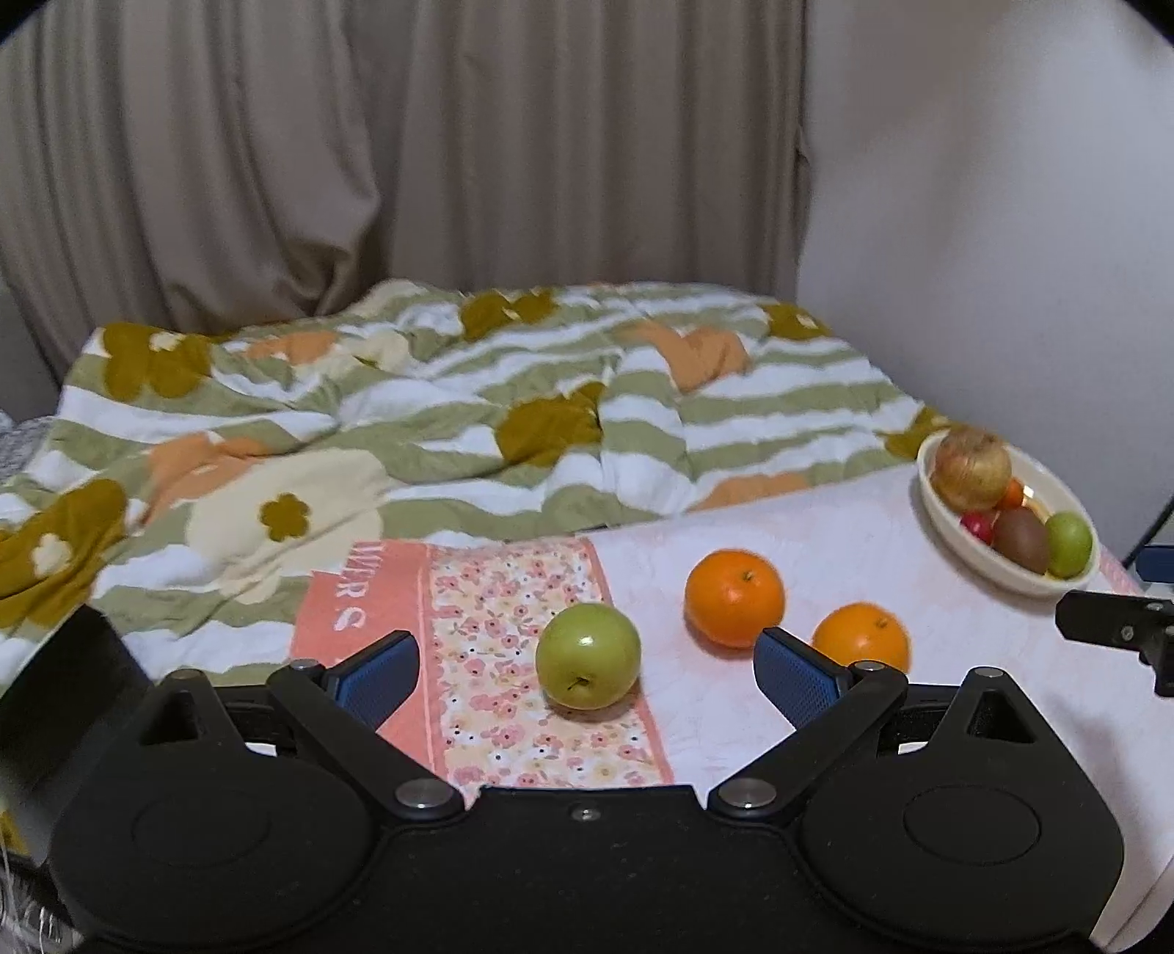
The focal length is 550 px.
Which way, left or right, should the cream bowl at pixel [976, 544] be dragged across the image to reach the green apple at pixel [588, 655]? left
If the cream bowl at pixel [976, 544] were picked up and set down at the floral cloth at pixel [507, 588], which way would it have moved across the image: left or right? left
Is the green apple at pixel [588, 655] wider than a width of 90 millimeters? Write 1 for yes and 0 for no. 0
